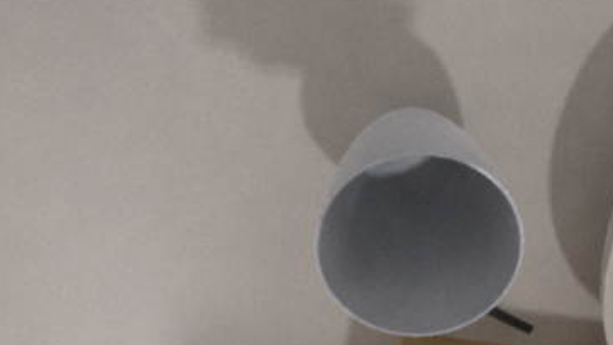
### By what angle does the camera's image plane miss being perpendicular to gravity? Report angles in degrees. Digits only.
23

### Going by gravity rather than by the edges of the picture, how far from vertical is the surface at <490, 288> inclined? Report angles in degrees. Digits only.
1

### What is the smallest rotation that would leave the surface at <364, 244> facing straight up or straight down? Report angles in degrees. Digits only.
84

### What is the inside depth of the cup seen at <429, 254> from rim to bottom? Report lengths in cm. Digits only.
10

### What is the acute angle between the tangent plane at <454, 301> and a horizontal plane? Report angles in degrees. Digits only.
89

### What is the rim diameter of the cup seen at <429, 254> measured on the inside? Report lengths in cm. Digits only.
7

